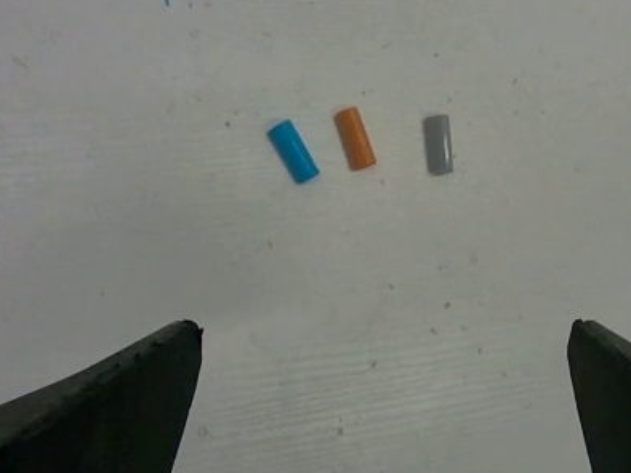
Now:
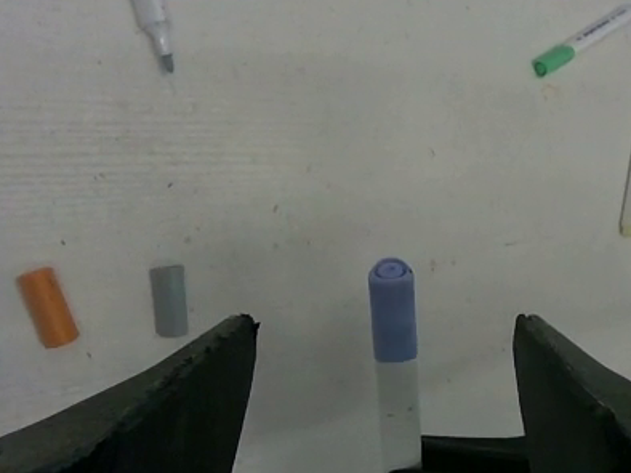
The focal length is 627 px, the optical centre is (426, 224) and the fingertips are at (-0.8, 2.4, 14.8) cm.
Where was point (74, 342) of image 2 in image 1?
[372, 169]
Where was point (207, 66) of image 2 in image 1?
out of view
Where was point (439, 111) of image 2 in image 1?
out of view
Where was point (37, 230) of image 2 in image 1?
[347, 81]
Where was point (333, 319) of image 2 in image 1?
[566, 179]
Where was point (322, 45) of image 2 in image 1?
out of view
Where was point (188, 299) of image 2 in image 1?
[452, 146]
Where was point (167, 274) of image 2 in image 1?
[436, 124]
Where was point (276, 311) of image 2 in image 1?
[518, 167]
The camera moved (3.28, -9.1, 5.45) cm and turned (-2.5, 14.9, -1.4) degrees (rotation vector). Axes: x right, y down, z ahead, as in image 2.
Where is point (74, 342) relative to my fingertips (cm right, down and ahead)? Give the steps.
Match in image 1: (372, 169)
Lens distortion: small
With the camera's turn undone = (372, 169) rotated by (2.5, -14.9, 1.4) degrees = (201, 134)
Disparity in y = 134 - 342 = -208 px
Pixels from centre = 134 - 224 = -90 px
Depth = (focal length * move down - pixels from centre * move ahead) / disparity = (627 * (-9.1) - (-90) * 5.45) / (-208) = (-5705.7 - (-490.5)) / (-208) = -5215.2 / (-208) = 25.1 cm
Right of the camera ~ -14.3 cm
Down from the camera ~ 4.8 cm
From the fingertips = (right, down, depth) - fingertips = (-14.3, 4.8, 25.1) - (-0.8, 2.4, 14.8) = (-13.5, 2.4, 10.3) cm
Would closing now pinch that exact spot? no
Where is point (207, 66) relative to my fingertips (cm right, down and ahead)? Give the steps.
Match in image 1: out of view, so can't triangulate
Estimated depth ~ 28.4 cm
Right of the camera = (x - centre x) * depth / focal length = (207 - 426) * 28.4 / 627 = -9.9 cm
Down from the camera = (y - centre y) * depth / focal length = (66 - 224) * 28.4 / 627 = -7.2 cm
From the fingertips = (right, down, depth) - fingertips = (-9.9, -7.2, 28.4) - (-0.8, 2.4, 14.8) = (-9.1, -9.6, 13.6) cm
Would closing now pinch that exact spot? no
